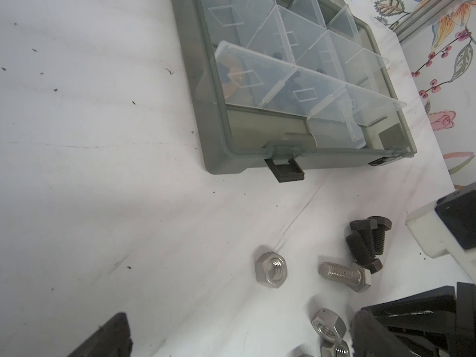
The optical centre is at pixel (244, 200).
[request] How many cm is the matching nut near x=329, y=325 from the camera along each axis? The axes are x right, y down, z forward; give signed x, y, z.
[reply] (7.2, 9.9, 18.6)
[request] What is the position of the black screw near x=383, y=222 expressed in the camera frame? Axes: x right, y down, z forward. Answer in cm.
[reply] (16.3, 2.8, 26.1)
